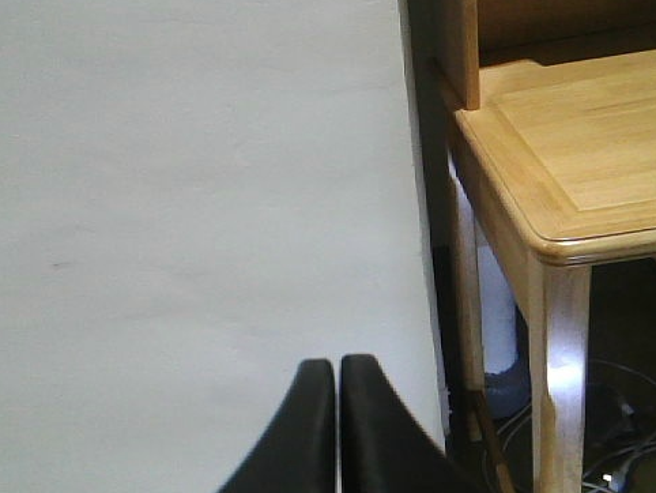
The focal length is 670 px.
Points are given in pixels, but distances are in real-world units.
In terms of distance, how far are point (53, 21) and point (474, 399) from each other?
915 mm

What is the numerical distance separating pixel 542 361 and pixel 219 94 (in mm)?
431

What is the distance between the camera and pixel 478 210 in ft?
2.387

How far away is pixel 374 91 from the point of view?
2.433 feet

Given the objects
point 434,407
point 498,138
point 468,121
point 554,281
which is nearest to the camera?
point 554,281

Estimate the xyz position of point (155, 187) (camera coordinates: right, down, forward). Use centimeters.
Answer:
(-20.2, -7.0, 79.6)

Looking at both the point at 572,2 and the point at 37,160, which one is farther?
the point at 572,2

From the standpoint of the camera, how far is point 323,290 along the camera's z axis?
2.874 feet

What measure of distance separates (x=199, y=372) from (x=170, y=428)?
0.378ft

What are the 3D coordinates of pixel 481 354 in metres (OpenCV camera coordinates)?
(0.273, 0.193, 1.213)

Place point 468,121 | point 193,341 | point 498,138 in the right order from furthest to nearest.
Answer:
point 193,341, point 468,121, point 498,138

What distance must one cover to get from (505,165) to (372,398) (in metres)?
0.564

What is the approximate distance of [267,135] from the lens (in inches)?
30.14

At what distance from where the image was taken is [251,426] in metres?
0.995

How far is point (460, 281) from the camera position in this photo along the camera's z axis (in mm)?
1110

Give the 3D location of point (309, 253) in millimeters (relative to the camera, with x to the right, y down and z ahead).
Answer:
(-23, 9, 847)

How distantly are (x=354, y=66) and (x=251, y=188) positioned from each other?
0.188 metres

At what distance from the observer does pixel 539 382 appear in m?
0.618

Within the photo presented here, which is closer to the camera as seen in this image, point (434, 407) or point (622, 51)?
point (622, 51)

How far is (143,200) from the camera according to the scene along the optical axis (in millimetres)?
804

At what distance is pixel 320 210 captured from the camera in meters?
0.816

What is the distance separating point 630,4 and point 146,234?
71.1 cm

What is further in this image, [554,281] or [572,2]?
[572,2]
